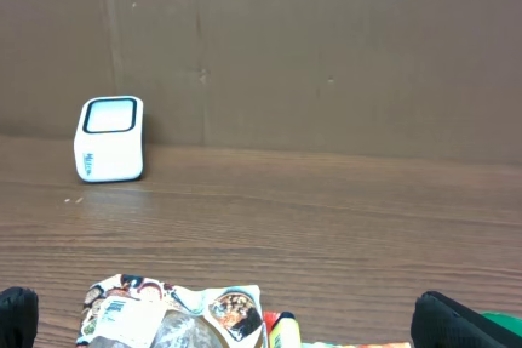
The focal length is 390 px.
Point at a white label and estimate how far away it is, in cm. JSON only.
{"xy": [128, 317], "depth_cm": 28.5}
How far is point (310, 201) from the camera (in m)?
0.491
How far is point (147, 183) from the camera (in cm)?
54.3
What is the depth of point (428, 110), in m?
0.560
